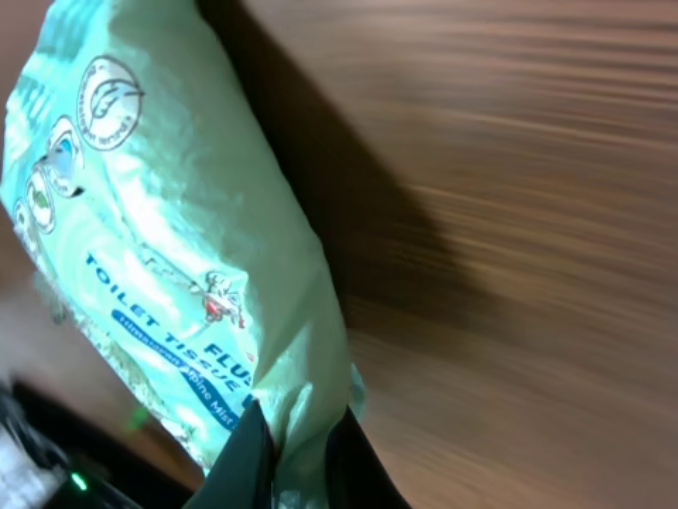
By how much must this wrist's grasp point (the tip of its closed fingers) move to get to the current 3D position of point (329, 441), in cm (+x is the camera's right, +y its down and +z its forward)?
(0.7, -0.4, -2.0)

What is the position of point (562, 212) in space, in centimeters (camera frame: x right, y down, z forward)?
(3.6, -0.7, 7.7)

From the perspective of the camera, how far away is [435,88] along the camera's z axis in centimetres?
7.4

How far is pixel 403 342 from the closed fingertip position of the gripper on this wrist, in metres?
0.033

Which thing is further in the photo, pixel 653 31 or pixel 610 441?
pixel 610 441

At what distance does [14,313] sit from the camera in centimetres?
28.5

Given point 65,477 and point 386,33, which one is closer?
point 386,33

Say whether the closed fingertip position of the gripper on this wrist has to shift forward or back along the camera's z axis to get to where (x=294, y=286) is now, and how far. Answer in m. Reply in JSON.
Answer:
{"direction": "back", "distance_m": 0.019}

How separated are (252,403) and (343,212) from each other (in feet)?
0.139

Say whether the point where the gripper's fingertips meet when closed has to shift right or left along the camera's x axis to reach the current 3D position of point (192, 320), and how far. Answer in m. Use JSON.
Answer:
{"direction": "left", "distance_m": 0.018}

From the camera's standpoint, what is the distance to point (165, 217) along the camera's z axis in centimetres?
7.3

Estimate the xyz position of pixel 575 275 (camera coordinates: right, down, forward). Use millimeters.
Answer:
(40, 4, 82)

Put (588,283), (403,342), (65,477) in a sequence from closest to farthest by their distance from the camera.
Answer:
1. (588,283)
2. (403,342)
3. (65,477)

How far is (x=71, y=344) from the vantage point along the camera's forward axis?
260 mm

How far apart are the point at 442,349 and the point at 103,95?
87 mm

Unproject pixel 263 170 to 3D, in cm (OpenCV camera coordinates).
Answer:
(-1.3, -1.5, 7.8)

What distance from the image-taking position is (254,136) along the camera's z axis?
8.0 cm

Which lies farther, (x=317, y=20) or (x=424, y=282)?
(x=424, y=282)

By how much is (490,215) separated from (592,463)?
6.7 centimetres

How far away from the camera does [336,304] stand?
82mm

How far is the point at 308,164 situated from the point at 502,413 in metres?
0.074

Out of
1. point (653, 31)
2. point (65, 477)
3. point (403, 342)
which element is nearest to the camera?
point (653, 31)

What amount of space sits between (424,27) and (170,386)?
3.23 inches

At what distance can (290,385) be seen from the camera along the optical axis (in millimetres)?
73

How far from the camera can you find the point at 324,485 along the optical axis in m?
0.074

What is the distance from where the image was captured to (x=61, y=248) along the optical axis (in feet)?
0.310

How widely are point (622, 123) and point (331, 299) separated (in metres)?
0.050
